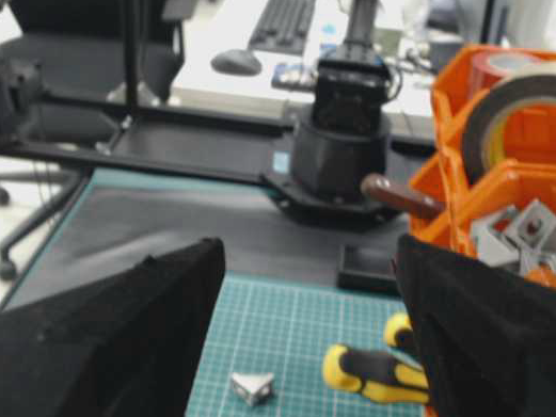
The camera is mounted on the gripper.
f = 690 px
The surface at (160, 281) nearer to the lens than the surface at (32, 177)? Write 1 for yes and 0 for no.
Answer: 1
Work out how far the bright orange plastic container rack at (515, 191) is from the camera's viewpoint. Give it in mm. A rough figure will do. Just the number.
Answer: 395
